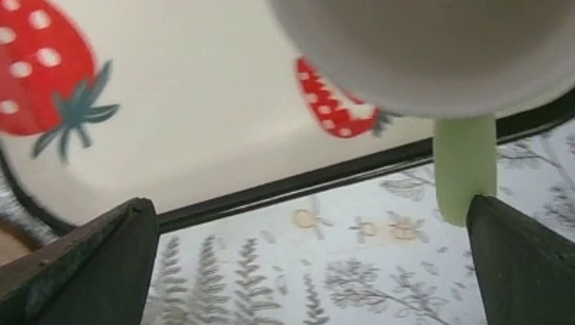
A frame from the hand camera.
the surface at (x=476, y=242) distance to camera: 14 cm
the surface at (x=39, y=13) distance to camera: 27 cm
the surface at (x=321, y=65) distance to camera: 14 cm
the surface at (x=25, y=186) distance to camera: 29 cm
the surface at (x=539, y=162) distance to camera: 23 cm
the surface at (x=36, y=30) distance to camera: 27 cm
